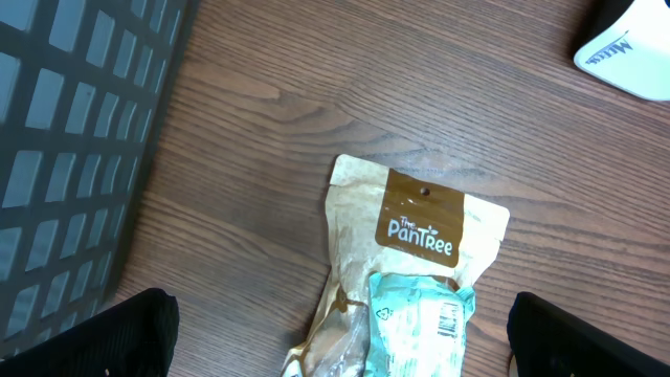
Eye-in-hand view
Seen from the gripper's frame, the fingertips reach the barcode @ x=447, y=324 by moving 0.078 metres to the right, 0.116 metres down and 0.100 metres forward.
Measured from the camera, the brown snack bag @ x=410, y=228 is 0.258 metres away.
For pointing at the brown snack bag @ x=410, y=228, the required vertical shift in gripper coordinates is down.
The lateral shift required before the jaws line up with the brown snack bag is 0.057 metres to the right.
